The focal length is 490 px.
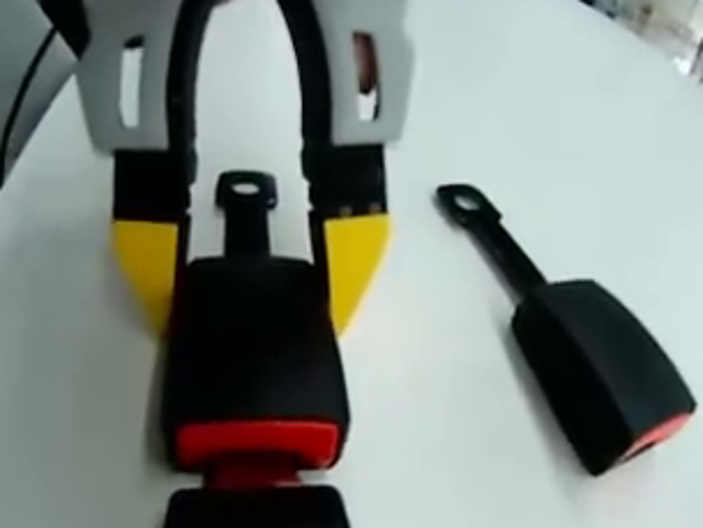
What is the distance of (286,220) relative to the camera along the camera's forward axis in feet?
0.72

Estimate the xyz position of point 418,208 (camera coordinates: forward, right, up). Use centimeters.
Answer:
(24.1, 3.4, 2.8)

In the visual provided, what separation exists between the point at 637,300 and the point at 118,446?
0.821 ft

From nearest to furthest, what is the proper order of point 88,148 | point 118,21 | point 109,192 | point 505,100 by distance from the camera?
point 118,21, point 109,192, point 88,148, point 505,100

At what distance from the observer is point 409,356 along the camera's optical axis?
0.574 ft

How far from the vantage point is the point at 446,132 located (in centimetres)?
31.0

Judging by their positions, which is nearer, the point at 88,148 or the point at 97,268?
the point at 97,268

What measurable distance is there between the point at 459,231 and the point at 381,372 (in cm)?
9.5

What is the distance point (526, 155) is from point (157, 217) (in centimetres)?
25.4

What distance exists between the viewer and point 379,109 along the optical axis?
140 mm

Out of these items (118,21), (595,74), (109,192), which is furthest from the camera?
(595,74)

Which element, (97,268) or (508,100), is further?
(508,100)

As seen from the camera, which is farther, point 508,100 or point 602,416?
point 508,100

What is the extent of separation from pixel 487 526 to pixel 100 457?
126 mm

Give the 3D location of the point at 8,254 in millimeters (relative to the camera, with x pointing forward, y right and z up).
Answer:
(183, -153, 12)

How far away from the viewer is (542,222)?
10.10 inches

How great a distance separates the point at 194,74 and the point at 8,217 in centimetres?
14.2

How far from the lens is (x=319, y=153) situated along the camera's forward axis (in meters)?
0.14

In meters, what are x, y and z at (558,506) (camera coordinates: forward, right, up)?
(0.142, 0.076, -0.076)

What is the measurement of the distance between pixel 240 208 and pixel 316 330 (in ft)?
0.29

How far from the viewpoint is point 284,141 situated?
0.27 metres

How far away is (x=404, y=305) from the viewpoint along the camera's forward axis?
0.19m

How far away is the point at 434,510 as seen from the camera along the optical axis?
135 mm
